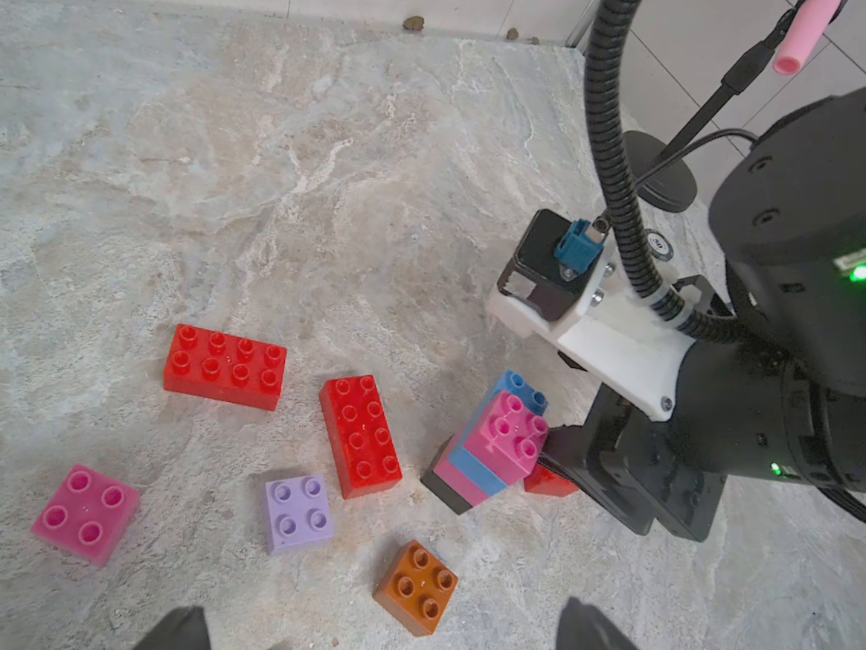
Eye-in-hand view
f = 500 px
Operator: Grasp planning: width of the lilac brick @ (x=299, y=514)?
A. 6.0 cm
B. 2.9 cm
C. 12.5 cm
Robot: B. 2.9 cm
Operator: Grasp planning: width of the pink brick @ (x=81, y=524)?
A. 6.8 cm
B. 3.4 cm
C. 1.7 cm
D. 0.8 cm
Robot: B. 3.4 cm
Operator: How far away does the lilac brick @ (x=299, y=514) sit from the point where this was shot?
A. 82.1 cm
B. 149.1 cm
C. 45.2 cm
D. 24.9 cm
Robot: D. 24.9 cm
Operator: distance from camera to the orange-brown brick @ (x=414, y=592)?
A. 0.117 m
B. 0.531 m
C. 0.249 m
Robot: C. 0.249 m
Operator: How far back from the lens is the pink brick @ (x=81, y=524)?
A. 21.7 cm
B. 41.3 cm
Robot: A. 21.7 cm
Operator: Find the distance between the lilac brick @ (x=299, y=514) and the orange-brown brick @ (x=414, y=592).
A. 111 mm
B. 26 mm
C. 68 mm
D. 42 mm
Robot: C. 68 mm
